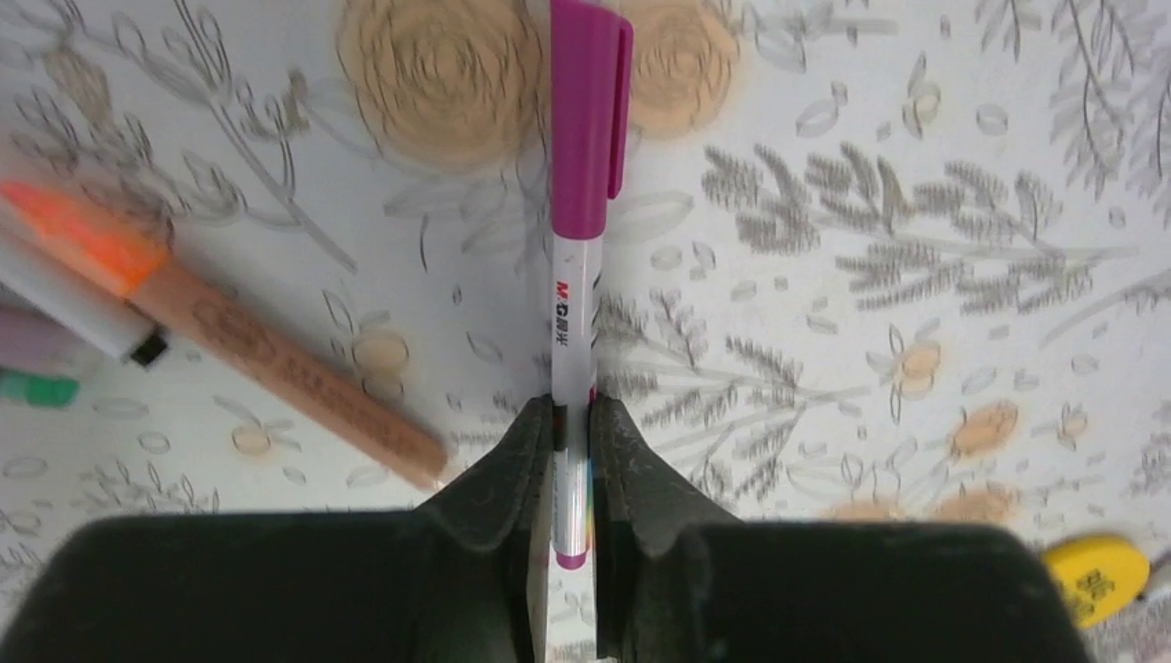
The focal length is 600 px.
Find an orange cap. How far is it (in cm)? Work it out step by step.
Position in the image: (83, 235)
Opposite edges: (60, 259), (93, 206)
Apparent size = sqrt((93 - 60)^2 + (259 - 206)^2) = 62 px
True size: about 1.1 cm
Distance = focal length * true size / apparent size = 600 * 1.1 / 62 = 10.6 cm
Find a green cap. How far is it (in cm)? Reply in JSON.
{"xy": [46, 392], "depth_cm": 12.5}
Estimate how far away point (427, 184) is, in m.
0.120
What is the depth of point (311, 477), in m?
0.155
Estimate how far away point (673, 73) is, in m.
0.114
